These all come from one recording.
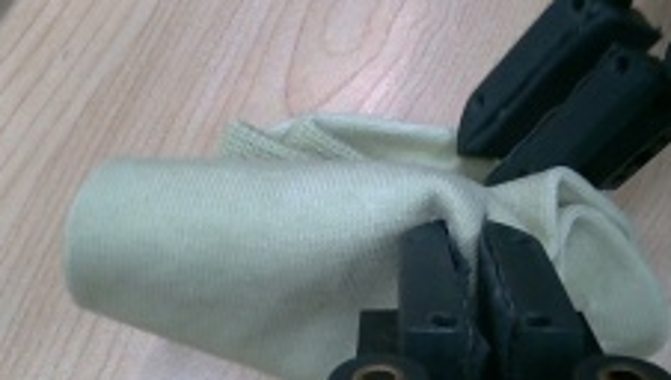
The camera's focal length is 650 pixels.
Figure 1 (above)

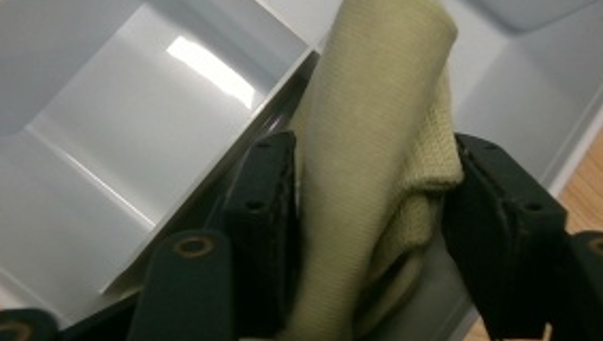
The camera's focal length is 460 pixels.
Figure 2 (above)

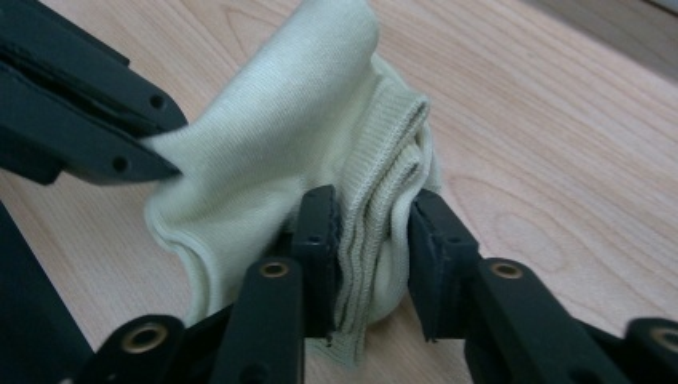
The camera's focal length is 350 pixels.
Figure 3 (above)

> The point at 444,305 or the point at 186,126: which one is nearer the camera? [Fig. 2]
the point at 444,305
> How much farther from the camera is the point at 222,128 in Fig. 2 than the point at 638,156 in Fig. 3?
4.9 cm
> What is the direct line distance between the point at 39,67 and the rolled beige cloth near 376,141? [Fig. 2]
11.4 cm
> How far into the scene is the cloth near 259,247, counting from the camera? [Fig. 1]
9.1 cm
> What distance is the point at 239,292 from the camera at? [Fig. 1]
9.4 cm
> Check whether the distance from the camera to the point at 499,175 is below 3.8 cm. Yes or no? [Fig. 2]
no
